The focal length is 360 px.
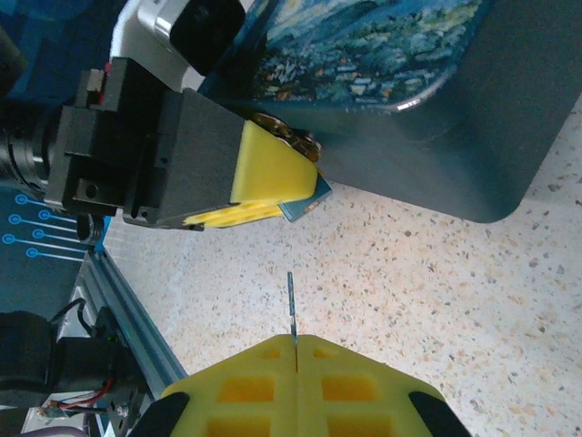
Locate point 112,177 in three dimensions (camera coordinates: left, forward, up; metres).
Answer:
(0.083, 0.162, 0.021)

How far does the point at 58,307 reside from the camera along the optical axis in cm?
68.8

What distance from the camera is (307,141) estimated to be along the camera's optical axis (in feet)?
0.52

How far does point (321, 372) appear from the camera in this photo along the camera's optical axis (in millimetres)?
71

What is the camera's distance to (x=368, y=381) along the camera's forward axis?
0.07m

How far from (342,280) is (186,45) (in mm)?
158

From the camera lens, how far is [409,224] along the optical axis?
0.20 m

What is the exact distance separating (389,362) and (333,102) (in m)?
0.14

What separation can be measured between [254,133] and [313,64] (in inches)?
1.39

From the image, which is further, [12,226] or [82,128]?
[12,226]

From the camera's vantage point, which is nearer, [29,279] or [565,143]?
[565,143]

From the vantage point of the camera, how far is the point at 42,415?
400 millimetres

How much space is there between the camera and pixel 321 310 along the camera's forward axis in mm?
232

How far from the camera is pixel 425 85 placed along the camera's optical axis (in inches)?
3.44

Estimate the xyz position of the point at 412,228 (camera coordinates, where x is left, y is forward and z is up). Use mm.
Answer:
(-67, 199, -4)

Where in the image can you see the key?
[291,305]

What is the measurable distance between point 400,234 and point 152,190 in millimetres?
135

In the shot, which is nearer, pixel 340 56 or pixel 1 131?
pixel 340 56

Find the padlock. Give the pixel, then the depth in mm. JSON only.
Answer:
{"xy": [306, 203], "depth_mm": 165}
